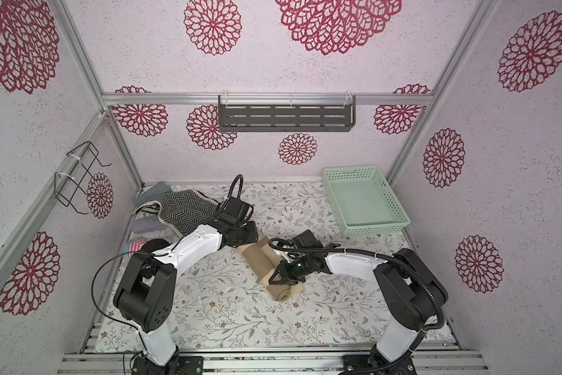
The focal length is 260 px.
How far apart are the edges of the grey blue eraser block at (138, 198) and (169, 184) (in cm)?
14.6
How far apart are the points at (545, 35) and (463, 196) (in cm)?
43.6
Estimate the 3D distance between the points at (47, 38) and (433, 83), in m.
1.213
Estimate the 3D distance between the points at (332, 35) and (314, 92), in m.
0.181
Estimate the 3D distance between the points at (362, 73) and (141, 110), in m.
0.808
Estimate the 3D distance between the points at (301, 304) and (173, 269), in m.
0.551
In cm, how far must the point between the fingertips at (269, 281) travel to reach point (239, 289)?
11.5
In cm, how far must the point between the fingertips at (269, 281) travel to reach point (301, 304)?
13.1
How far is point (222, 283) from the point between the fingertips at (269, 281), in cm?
17.2
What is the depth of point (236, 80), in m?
0.916
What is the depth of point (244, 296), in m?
0.900
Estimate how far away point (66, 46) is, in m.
0.792
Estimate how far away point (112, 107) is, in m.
0.984
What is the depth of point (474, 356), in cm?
79.5
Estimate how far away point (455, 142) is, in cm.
88.5
